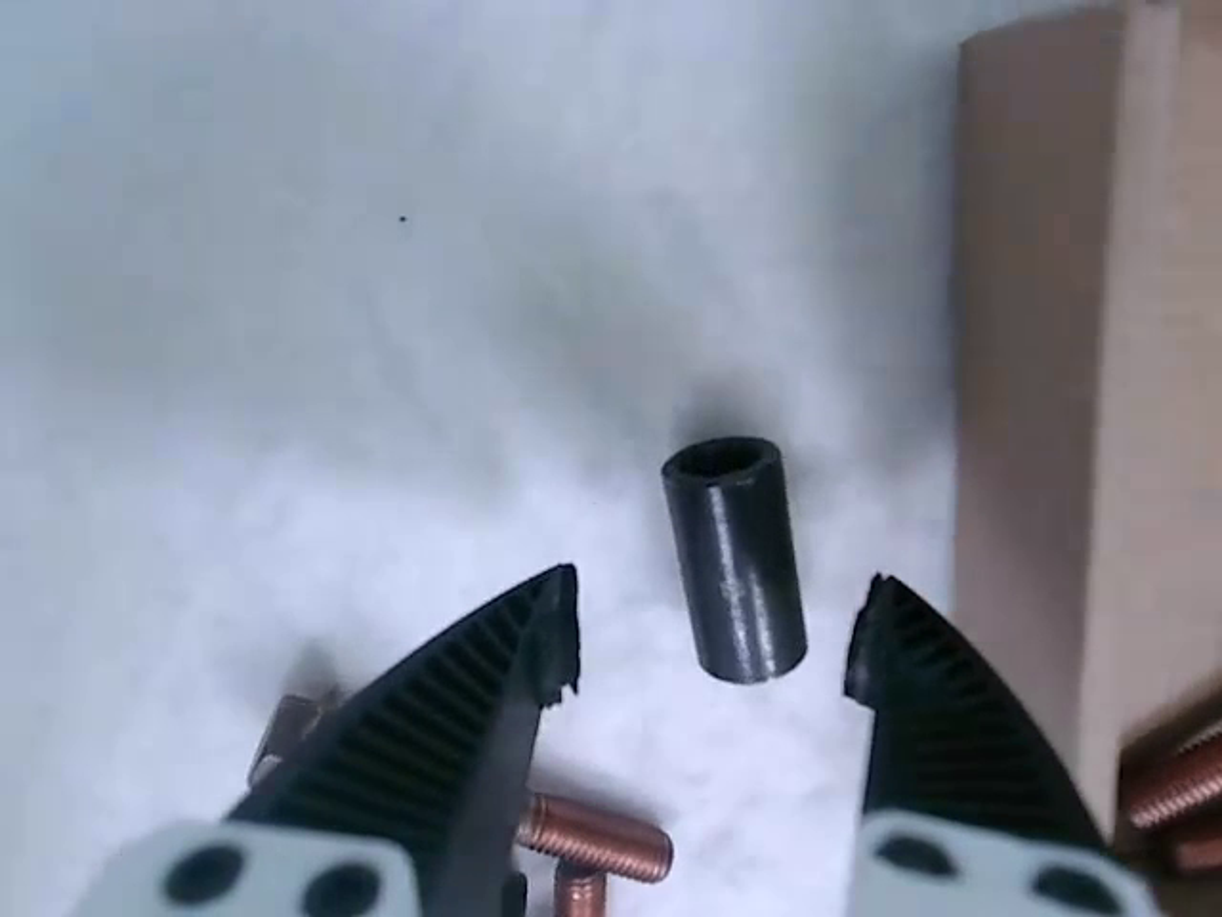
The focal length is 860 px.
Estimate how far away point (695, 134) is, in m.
0.119
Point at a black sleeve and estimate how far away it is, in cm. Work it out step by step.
Position in the image: (730, 558)
Endpoints: (716, 438), (763, 681)
Span in pixels = √((763 − 716)² + (681 − 438)²) = 248 px
True span ≈ 3.7 cm
Distance = focal length × true span ÷ span in pixels = 860 × 3.7 ÷ 248 = 12.8 cm
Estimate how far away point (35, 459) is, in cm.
12.7
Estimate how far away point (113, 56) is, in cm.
10.9
